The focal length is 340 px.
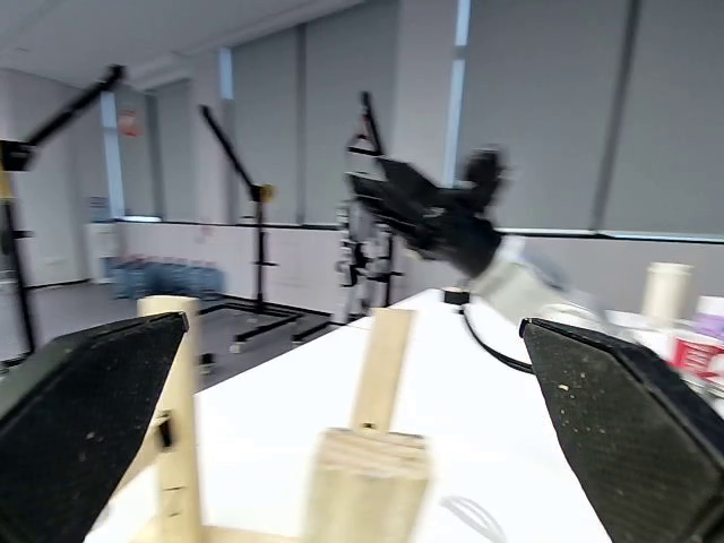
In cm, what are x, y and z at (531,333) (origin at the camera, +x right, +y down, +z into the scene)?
(4.6, 1.0, 9.4)

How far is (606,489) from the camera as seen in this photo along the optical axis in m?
0.064

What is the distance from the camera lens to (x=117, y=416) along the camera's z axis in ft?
0.234

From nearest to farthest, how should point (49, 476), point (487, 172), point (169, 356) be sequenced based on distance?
point (49, 476), point (169, 356), point (487, 172)

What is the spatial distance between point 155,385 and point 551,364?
9.7cm

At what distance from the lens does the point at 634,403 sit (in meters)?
0.059

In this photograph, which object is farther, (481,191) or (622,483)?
(481,191)

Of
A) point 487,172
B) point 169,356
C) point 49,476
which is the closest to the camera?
point 49,476

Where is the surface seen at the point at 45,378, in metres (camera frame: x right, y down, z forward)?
(-0.051, 0.013, 0.056)

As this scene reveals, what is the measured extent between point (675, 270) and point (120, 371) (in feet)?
4.120

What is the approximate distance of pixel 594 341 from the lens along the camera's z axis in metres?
0.070

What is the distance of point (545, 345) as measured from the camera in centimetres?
8.6

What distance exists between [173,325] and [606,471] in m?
0.104

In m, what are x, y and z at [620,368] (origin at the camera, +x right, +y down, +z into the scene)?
(0.047, 0.013, 0.063)

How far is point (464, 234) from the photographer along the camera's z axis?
0.954 ft

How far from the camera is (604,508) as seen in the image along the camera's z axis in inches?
2.56

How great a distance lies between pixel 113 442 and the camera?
0.231 feet

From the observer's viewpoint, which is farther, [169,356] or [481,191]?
[481,191]

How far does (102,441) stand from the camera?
0.220 ft

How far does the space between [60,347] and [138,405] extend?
0.022 metres
